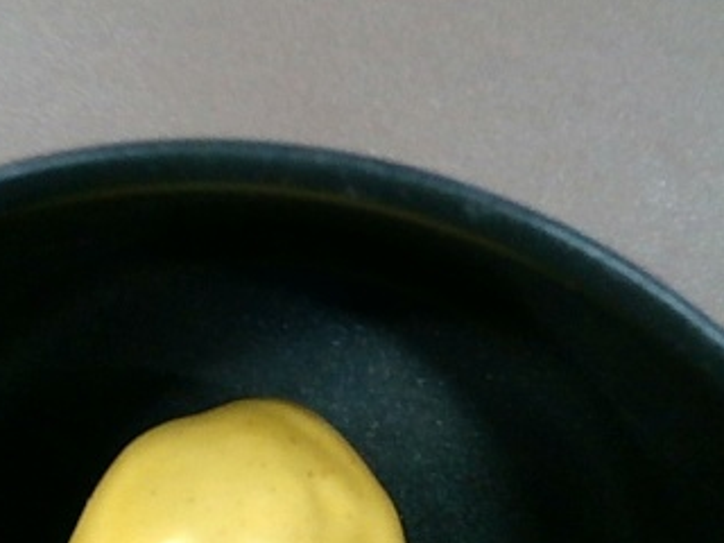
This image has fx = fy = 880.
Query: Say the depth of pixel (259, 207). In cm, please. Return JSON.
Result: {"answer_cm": 11}
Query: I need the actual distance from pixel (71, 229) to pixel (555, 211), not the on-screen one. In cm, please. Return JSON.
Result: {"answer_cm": 10}
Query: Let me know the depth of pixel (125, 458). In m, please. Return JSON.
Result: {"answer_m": 0.13}
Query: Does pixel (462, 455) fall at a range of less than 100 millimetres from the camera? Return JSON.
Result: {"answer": false}
